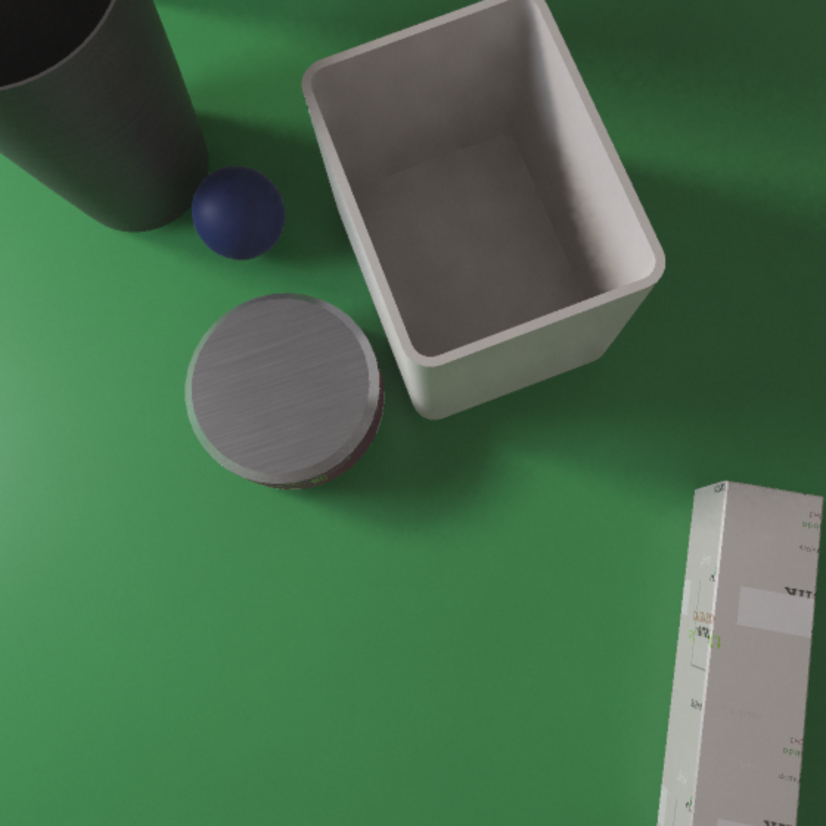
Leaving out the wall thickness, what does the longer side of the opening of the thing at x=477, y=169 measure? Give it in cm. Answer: 11.9 cm
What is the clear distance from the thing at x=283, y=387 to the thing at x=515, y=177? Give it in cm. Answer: 0.9 cm
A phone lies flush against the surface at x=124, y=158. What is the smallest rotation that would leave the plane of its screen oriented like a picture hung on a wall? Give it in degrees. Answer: 5 degrees
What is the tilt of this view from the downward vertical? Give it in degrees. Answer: 11 degrees
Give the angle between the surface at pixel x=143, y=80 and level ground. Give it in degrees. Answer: 86 degrees
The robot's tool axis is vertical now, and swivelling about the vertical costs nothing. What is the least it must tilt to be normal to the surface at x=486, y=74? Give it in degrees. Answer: 90 degrees
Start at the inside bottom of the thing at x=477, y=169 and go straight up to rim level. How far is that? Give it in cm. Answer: 9.7 cm
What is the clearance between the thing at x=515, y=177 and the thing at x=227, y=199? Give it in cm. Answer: 2.4 cm
